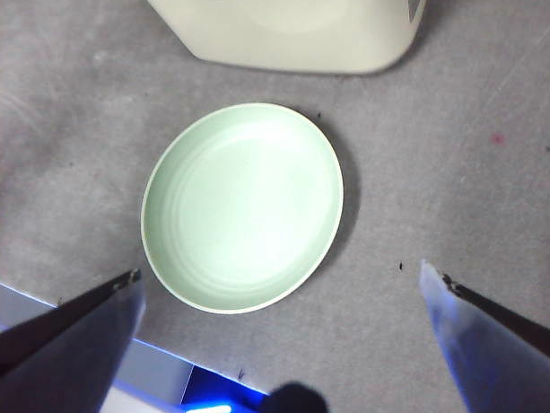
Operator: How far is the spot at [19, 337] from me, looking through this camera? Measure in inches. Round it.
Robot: 3in
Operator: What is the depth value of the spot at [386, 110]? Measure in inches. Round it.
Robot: 15in
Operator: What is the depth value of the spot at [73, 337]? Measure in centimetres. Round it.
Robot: 9cm
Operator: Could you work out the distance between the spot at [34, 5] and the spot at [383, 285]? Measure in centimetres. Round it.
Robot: 63cm
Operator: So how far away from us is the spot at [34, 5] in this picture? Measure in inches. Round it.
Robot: 24in
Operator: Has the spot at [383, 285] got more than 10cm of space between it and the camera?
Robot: yes
